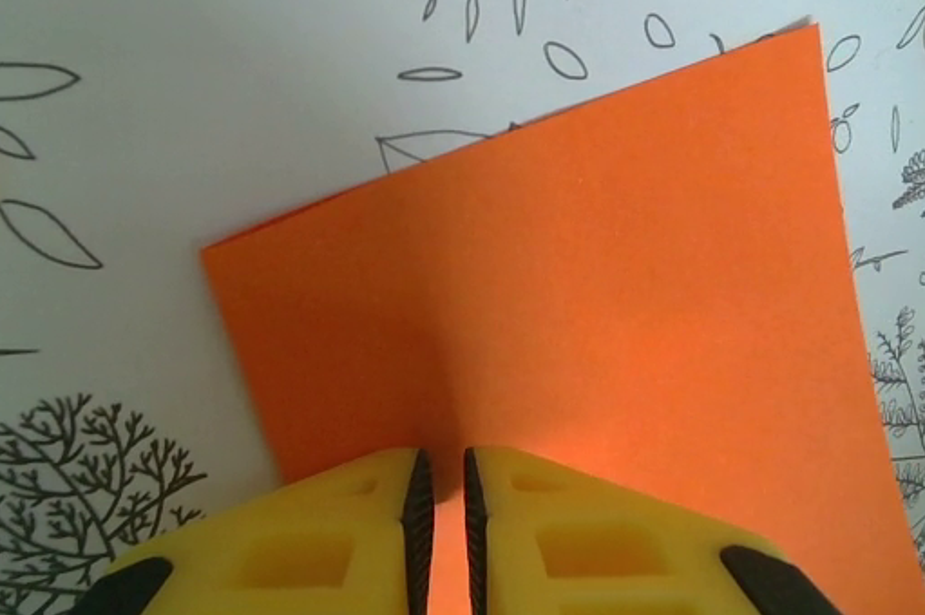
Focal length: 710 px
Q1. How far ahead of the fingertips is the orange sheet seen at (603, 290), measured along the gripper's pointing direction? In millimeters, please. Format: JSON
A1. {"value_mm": 16}

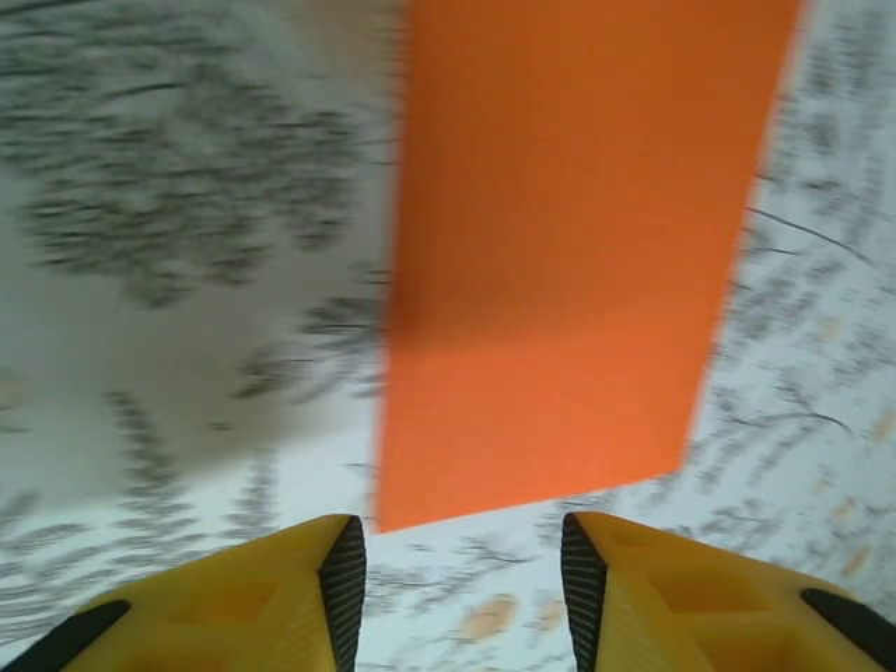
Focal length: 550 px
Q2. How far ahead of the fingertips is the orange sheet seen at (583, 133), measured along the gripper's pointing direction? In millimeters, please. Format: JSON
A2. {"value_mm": 46}

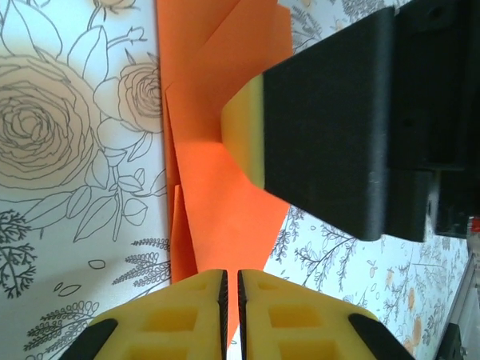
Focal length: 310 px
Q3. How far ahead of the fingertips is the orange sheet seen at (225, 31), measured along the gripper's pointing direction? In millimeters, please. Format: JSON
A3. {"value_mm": 86}

